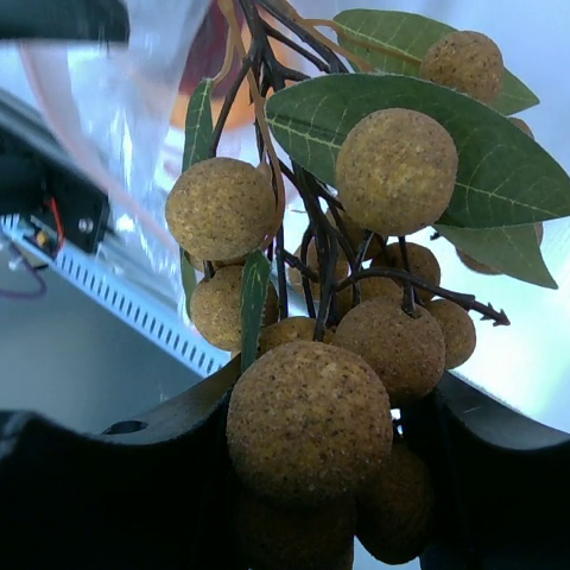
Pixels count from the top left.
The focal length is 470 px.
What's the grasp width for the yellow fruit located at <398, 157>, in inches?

I'd estimate 1.0 in.

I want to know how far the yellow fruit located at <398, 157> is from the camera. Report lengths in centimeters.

Roughly 8.8 cm.

